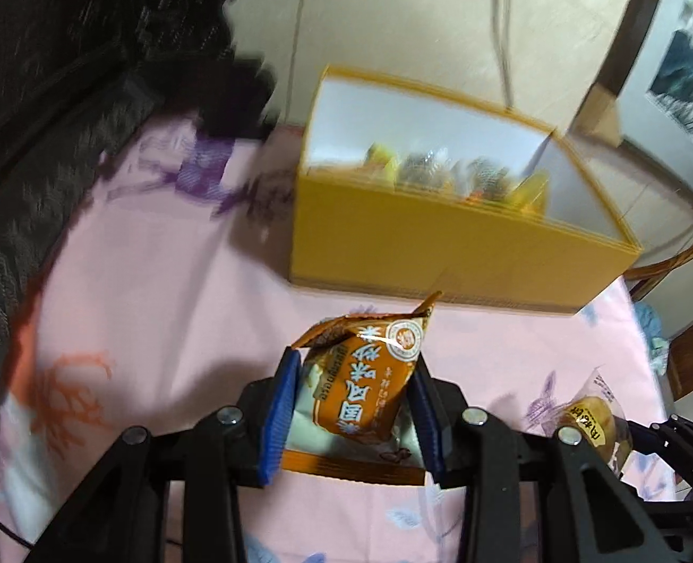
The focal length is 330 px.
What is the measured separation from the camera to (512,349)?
0.909ft

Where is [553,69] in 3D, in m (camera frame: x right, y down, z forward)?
(0.321, -0.326, 0.351)

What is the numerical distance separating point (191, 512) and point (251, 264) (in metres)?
0.247

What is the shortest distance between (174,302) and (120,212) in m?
0.143

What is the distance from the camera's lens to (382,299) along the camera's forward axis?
283 mm

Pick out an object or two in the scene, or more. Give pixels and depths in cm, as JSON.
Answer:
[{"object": "yellow box", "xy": [457, 258], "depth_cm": 23.6}, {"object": "orange snack packet", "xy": [367, 391], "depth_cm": 9.9}]

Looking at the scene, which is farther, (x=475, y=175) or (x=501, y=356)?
(x=475, y=175)

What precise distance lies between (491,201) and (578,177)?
0.125 m

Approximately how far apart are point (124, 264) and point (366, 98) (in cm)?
31.9

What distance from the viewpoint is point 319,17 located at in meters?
0.326

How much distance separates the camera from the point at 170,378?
0.208 meters

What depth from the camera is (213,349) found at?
229 millimetres

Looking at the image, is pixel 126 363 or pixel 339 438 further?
pixel 126 363

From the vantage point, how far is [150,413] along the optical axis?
0.621 feet

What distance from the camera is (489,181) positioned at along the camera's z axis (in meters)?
0.353

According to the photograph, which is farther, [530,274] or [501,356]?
[501,356]

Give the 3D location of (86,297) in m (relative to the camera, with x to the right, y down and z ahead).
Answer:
(-0.228, 0.016, 0.220)

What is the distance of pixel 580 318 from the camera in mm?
317
